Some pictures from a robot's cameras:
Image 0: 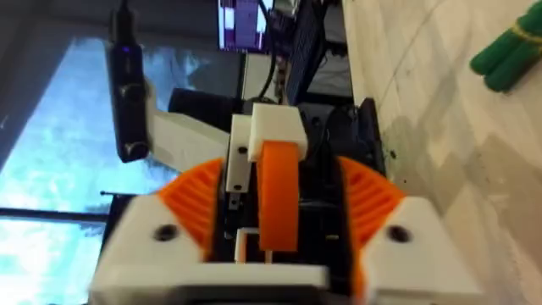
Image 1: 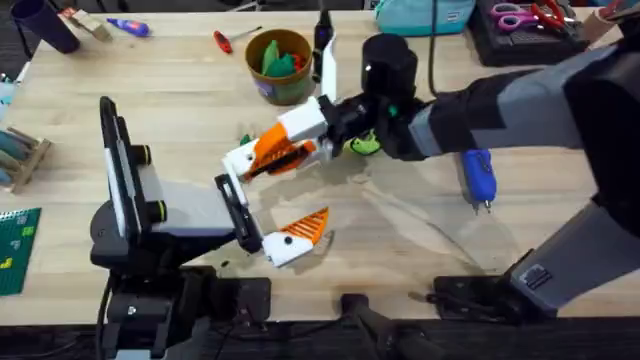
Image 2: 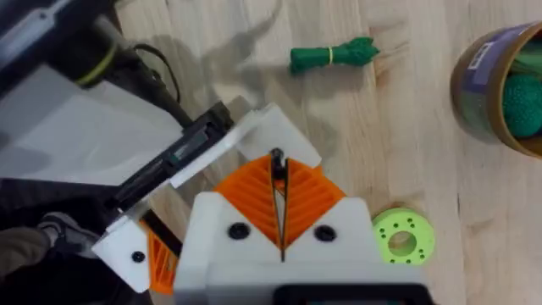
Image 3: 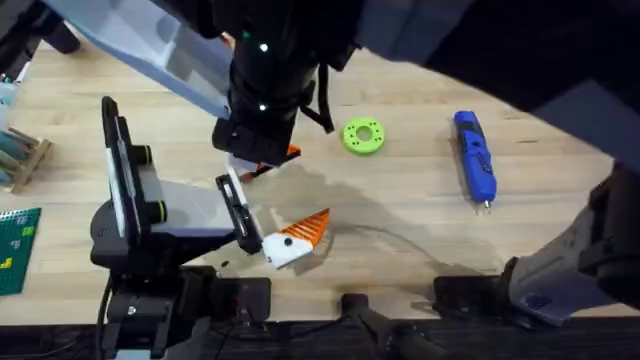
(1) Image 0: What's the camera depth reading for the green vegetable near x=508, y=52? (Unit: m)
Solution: 0.20 m
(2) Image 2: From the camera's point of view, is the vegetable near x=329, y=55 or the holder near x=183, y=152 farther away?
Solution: The vegetable
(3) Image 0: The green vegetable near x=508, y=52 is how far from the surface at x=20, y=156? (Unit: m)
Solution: 2.75 m
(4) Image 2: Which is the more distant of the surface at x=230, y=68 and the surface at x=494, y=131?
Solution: The surface at x=230, y=68
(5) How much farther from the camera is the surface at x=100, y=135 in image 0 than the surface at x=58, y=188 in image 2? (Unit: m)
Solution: 0.92 m
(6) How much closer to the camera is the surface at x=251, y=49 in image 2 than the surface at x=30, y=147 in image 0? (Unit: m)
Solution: 1.81 m
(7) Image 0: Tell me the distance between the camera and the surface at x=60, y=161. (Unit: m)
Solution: 2.18 m
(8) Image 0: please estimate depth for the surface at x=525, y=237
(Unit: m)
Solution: 0.19 m
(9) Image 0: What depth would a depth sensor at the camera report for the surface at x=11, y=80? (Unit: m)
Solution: 2.32 m
